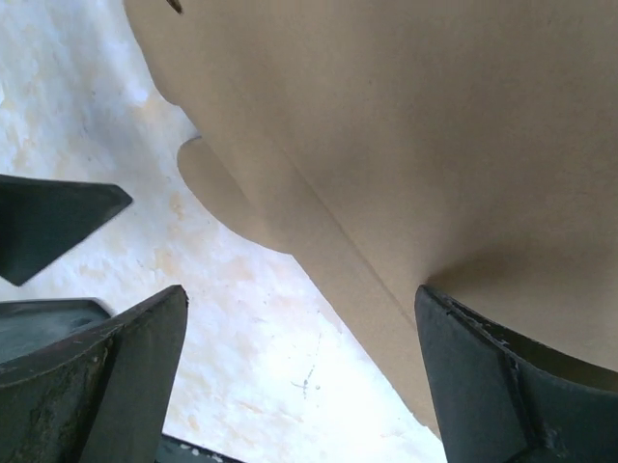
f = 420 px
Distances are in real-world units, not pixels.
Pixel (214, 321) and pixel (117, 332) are sixteen centimetres apart.
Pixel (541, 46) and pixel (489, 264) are seven centimetres apart.
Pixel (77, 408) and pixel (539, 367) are nine centimetres apart.
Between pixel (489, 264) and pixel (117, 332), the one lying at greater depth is pixel (489, 264).
